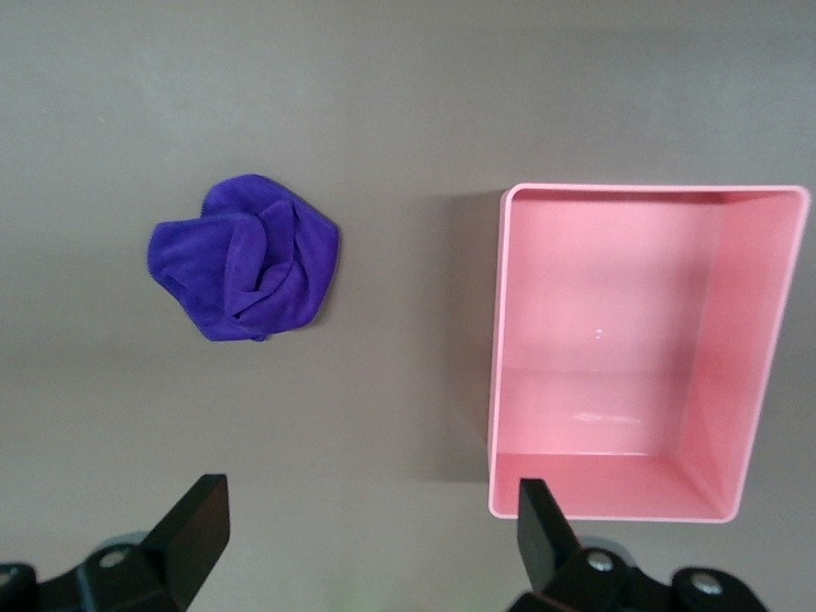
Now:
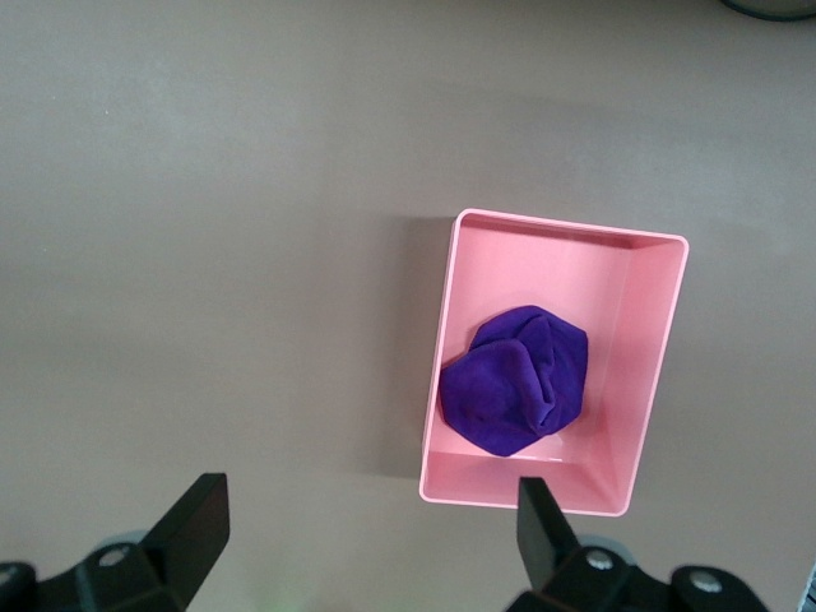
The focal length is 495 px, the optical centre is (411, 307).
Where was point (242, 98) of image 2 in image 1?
[244, 82]
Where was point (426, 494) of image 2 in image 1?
[497, 508]
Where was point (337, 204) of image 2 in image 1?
[365, 191]
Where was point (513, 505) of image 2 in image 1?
[598, 516]
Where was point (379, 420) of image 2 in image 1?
[437, 424]
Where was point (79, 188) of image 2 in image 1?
[87, 207]
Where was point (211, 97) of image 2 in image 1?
[209, 86]
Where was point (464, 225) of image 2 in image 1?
[516, 200]
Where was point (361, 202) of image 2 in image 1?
[392, 185]
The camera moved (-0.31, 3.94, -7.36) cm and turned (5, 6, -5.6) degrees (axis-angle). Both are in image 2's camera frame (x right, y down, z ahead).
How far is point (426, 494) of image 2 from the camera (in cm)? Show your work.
Match in image 1: (497, 508)
Lens distortion: small
With the camera's turn undone = (497, 508) rotated by (-5, -6, 5.6) degrees = (424, 563)
Disparity in y = 563 - 494 = 69 px
Pixels from centre = 563 - 307 = 256 px
Depth = (focal length * move down - pixels from centre * move ahead) / disparity = (495 * 3.94 - 256 * (-7.36)) / 69 = (1950.3 - (-1884.16)) / 69 = 3834.46 / 69 = 55.6 cm
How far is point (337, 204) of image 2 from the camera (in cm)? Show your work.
Match in image 1: (365, 191)
Lens distortion: small
With the camera's turn undone = (365, 191) rotated by (-5, -6, 5.6) degrees = (323, 228)
Disparity in y = 228 - 204 = 24 px
Pixels from centre = 228 - 307 = -79 px
Depth = (focal length * move down - pixels from centre * move ahead) / disparity = (495 * 3.94 - (-79) * (-7.36)) / 24 = (1950.3 - 581.44) / 24 = 1368.86 / 24 = 57.0 cm
